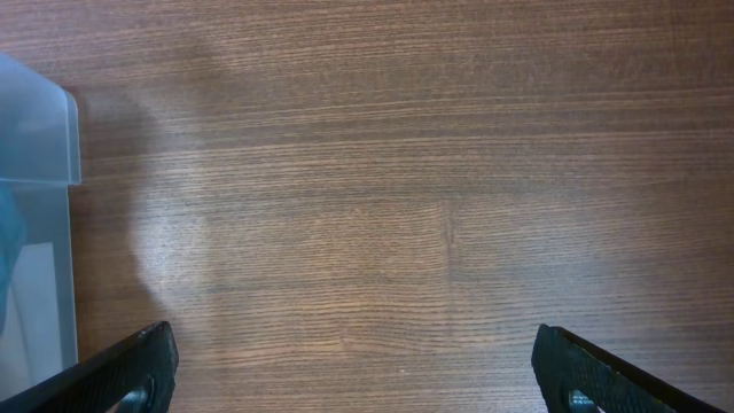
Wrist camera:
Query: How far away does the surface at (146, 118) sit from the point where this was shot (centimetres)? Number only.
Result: 26.3
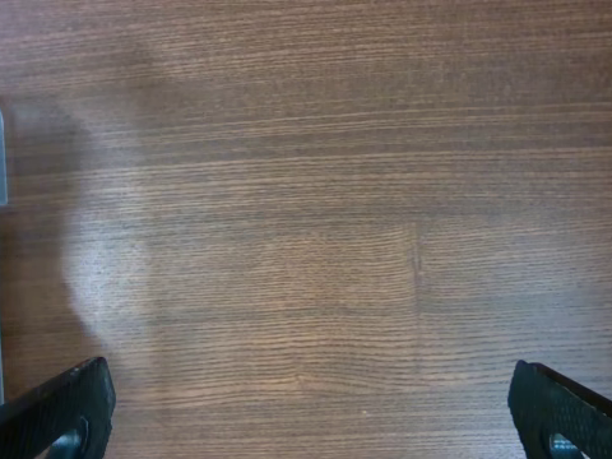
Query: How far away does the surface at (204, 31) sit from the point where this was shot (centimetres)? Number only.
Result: 26.7
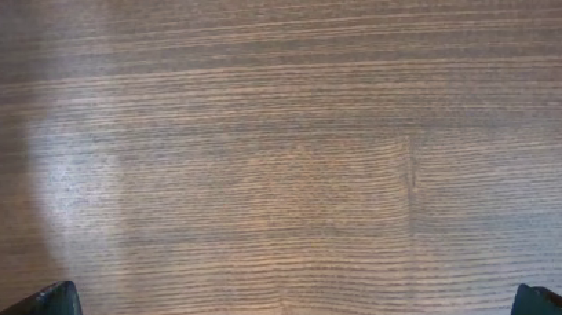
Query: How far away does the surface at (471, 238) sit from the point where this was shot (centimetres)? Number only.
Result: 24.9
